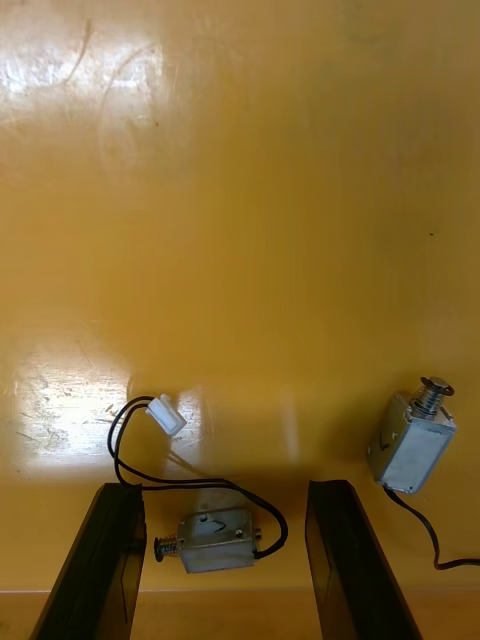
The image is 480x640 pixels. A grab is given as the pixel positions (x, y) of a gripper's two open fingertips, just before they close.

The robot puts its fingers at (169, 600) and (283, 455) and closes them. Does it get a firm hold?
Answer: No

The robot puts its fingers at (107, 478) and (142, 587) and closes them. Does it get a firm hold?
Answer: No

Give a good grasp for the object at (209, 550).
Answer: [[215, 586], [222, 467]]

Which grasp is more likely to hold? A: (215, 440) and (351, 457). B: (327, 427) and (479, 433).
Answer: B

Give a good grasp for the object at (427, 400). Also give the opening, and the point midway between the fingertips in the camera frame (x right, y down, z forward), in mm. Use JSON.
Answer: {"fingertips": [[338, 416], [475, 434]], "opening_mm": 34, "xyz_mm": [42, 27, 92]}

